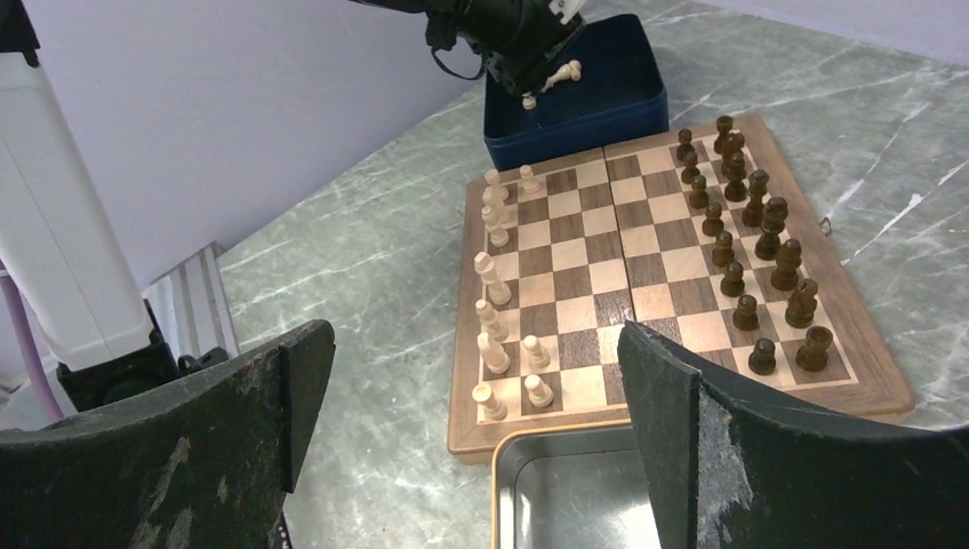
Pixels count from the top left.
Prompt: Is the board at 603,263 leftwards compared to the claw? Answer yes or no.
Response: no

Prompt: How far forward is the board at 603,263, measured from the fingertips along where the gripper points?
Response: Estimated 0.18 metres.

